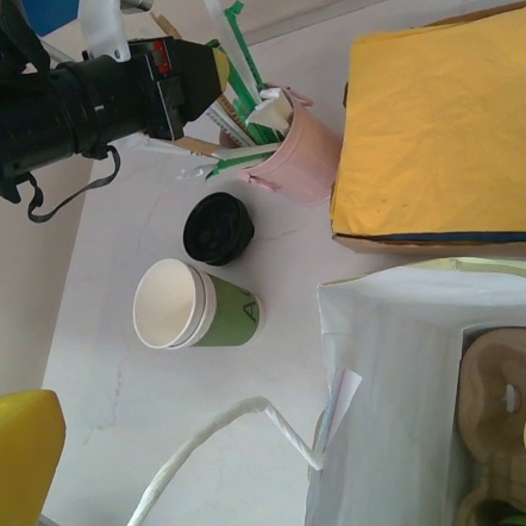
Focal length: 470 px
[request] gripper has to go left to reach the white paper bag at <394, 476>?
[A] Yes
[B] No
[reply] B
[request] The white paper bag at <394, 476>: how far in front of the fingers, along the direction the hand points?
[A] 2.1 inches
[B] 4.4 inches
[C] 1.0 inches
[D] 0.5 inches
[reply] B
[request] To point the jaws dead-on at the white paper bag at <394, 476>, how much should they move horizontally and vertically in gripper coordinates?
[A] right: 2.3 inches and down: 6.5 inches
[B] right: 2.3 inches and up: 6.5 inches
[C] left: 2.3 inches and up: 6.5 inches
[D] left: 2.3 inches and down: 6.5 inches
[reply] A
